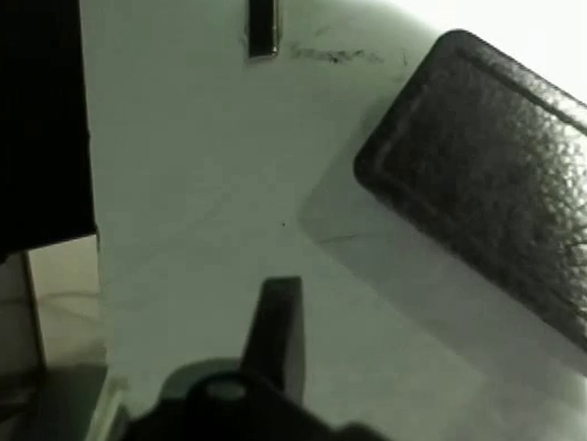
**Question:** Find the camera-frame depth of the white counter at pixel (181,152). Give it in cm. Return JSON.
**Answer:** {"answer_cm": 28.0}

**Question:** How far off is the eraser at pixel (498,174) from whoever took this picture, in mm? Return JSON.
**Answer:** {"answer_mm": 205}

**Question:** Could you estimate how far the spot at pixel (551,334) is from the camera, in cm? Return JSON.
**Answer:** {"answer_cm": 22.3}

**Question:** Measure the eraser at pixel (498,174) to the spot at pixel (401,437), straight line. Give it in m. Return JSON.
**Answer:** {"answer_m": 0.082}

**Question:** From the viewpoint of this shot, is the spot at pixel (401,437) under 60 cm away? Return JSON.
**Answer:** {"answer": true}

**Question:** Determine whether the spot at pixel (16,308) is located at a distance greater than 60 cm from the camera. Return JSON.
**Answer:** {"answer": true}

